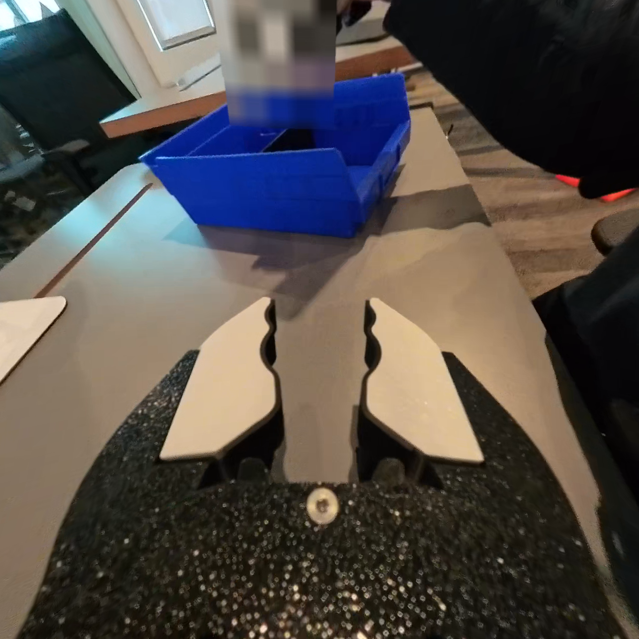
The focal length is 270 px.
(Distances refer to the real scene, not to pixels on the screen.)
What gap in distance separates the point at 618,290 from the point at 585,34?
0.639 ft

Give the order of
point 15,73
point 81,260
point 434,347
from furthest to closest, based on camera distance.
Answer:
point 15,73 → point 81,260 → point 434,347

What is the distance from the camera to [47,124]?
1007 millimetres

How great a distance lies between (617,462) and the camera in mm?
146

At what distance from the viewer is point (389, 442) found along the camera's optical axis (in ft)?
0.221

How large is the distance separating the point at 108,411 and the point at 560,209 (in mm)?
1724

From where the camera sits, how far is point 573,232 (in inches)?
44.41

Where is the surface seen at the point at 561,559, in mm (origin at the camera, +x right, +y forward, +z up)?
(42, 47, -42)

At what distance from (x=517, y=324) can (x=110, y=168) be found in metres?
1.560

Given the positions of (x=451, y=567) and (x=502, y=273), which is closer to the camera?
(x=451, y=567)

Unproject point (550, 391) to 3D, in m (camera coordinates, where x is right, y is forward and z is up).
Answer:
(0.151, 0.175, -0.047)

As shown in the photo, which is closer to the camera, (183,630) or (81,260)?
(183,630)

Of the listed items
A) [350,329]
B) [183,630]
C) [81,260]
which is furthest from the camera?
[81,260]

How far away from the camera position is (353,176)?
1.336 feet

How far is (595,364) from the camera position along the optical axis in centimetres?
15.9

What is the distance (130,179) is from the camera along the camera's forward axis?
0.630 m

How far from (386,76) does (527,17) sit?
0.183 meters

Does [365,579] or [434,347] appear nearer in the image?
[365,579]

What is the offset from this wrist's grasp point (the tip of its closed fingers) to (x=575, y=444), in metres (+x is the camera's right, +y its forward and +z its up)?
(0.149, 0.012, -0.082)

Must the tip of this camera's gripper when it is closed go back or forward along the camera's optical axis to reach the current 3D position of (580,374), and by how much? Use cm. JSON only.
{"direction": "forward", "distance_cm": 2.9}

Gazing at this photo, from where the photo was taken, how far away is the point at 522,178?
1431 millimetres

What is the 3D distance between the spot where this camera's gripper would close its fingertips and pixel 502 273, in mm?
196

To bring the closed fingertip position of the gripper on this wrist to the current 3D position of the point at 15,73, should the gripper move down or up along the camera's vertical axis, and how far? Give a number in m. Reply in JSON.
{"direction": "up", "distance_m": 0.860}

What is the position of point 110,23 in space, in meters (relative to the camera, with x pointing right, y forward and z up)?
(-2.210, 2.842, 3.138)

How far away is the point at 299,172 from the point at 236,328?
21.9cm

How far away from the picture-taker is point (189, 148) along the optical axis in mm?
396

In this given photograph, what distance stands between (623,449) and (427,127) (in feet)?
1.694
